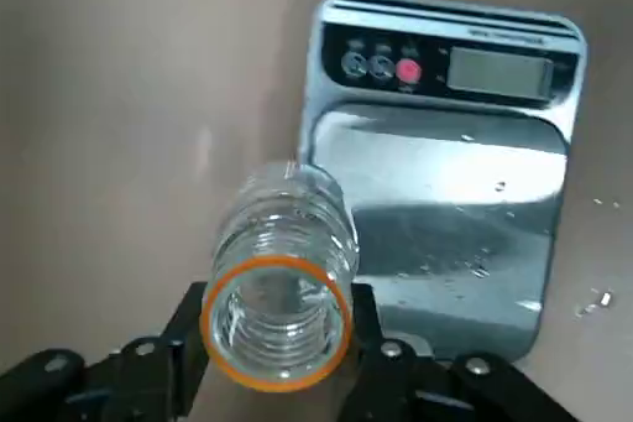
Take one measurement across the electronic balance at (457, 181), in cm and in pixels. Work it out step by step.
Actual span: about 14.7 cm
Edge pixels: (304, 161), (562, 195)
Span in the image = sqrt((562 - 304)^2 + (195 - 161)^2) = 260 px
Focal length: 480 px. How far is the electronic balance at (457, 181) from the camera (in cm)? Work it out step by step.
Depth = focal length * actual span / span in the image = 480 * 14.7 / 260 = 27.1 cm
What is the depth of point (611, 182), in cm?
29.0
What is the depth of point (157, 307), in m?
0.299
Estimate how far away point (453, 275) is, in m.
0.277
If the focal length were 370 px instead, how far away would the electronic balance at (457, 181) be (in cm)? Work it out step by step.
Depth = focal length * actual span / span in the image = 370 * 14.7 / 260 = 20.9 cm
